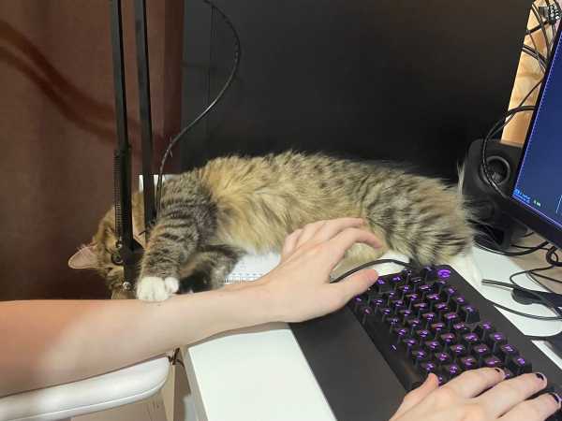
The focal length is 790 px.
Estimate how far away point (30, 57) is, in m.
1.153
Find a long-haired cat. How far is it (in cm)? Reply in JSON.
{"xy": [277, 210], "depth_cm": 107.8}
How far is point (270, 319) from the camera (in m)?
0.721
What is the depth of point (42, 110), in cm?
119.4
